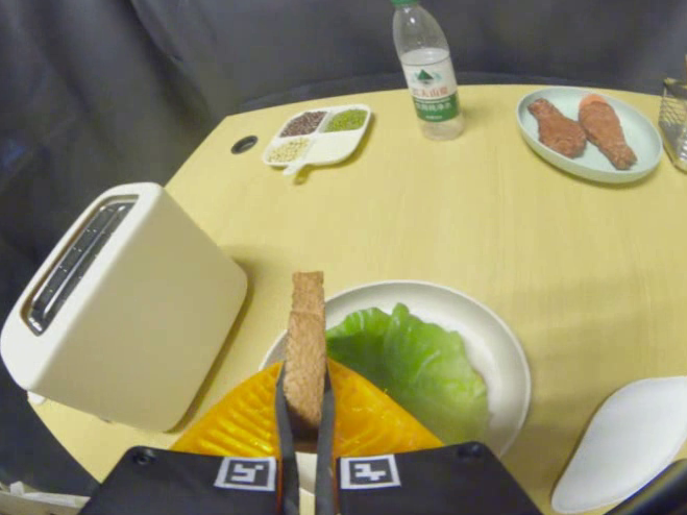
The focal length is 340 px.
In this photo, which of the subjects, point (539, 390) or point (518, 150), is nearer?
point (539, 390)

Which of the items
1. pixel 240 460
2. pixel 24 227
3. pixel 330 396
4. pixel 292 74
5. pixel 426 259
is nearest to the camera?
pixel 240 460

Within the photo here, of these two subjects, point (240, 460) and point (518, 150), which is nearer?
point (240, 460)

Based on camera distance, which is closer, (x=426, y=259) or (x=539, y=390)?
(x=539, y=390)

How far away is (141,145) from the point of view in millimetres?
647

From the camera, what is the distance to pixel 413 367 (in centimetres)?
21.9

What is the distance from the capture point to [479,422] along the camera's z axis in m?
0.192

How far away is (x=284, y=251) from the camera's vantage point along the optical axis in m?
0.369

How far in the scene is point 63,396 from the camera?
0.507 feet

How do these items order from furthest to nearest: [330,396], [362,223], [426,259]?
[362,223]
[426,259]
[330,396]

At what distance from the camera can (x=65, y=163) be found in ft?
1.678

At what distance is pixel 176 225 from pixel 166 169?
1.967 ft

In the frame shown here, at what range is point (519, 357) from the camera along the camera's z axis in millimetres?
216

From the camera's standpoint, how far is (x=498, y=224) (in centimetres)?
31.1

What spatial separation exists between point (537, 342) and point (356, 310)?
0.503 feet

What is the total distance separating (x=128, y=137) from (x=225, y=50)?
318mm

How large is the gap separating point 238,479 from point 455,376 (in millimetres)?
180

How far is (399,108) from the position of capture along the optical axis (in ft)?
1.633

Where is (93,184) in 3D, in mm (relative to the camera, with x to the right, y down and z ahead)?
(-542, -176, 583)

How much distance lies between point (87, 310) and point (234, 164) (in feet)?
1.363

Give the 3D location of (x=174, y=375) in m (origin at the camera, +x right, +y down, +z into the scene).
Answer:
(-0.140, 0.119, 0.249)

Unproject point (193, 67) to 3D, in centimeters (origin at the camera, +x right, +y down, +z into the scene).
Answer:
(-34.2, -50.8, 62.3)

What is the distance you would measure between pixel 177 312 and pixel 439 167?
0.333m
